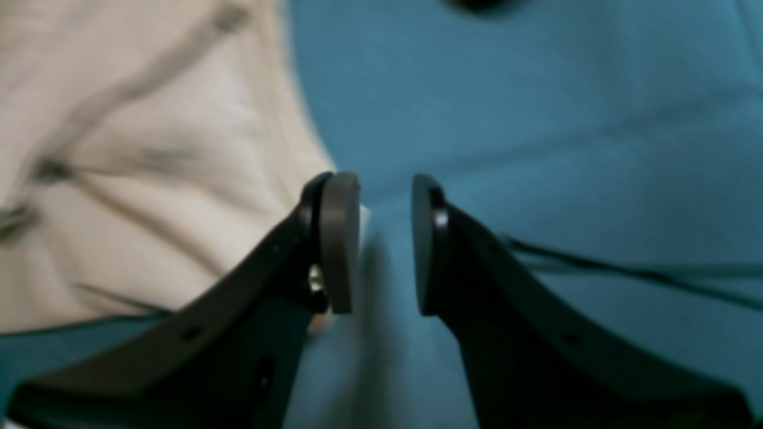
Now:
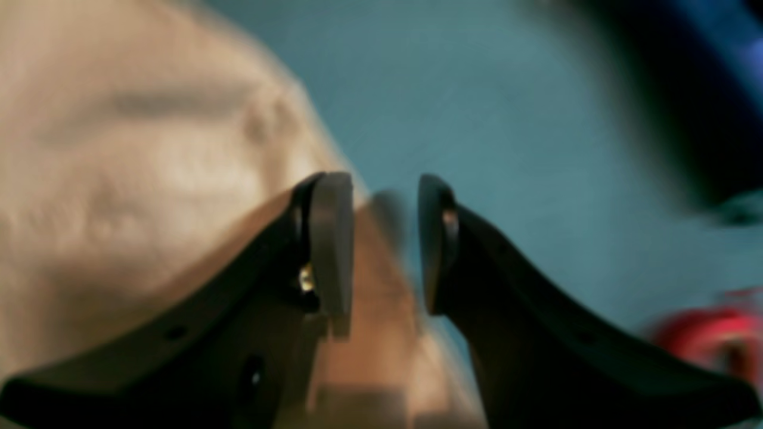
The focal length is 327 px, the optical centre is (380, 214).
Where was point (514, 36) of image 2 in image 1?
out of view
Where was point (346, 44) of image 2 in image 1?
out of view
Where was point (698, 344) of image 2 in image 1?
out of view
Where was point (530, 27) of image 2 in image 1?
out of view
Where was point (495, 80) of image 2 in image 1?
out of view
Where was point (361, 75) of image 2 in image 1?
out of view
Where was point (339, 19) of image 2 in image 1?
out of view
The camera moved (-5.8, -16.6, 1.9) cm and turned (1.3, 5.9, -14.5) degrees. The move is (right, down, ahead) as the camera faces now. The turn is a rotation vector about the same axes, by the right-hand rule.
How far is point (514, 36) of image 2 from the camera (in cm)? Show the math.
Match in image 1: out of view, so can't triangulate
Depth ≈ 13.7 cm
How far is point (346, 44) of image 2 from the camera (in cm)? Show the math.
Match in image 1: out of view, so can't triangulate
Depth ≈ 13.6 cm
